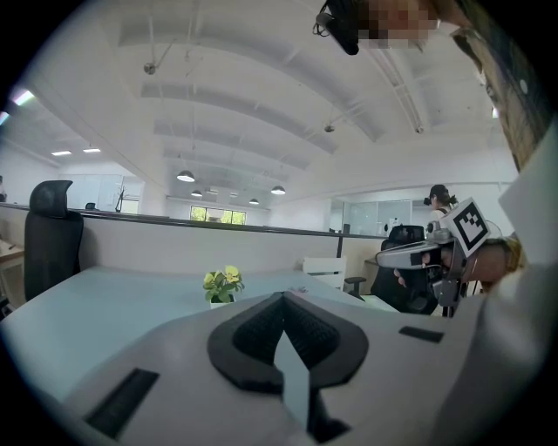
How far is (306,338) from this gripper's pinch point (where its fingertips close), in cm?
4.6

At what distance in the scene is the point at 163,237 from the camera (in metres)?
0.493

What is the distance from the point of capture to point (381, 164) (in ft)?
8.520

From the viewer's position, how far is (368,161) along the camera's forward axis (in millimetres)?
2886

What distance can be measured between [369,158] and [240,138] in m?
3.665

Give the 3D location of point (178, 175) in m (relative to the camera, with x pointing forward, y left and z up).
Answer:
(3.007, 2.856, 1.387)

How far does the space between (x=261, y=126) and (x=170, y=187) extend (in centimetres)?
443.4

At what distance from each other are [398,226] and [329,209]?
3.425 m

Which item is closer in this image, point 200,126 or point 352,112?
point 352,112

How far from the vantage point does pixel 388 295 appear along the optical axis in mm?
859

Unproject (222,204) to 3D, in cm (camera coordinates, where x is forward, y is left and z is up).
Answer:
(517.1, 240.1, 86.4)

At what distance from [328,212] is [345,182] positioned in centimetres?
119.2

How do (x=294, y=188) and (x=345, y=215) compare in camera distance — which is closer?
(x=345, y=215)

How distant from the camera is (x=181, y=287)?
423 mm

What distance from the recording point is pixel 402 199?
3255mm

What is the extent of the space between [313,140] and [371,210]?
3006 millimetres

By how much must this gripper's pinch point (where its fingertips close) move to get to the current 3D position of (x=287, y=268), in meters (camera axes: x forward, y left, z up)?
(0.723, -0.035, -0.233)

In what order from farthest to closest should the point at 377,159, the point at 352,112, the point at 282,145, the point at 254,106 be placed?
the point at 282,145 > the point at 377,159 > the point at 254,106 > the point at 352,112

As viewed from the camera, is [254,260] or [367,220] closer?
[254,260]

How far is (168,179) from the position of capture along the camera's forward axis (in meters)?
4.308

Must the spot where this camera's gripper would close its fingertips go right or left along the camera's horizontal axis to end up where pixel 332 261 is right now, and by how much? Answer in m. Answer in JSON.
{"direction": "right", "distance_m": 0.376}

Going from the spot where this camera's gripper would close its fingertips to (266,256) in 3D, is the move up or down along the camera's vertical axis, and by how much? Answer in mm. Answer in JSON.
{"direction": "down", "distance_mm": 133}

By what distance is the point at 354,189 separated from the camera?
325.8 cm

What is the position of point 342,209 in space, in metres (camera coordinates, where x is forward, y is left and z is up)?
(4.718, -2.340, 0.592)

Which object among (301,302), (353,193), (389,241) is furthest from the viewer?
(353,193)

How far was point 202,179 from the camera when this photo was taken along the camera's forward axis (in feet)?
16.610

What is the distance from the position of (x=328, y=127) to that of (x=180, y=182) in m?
5.684
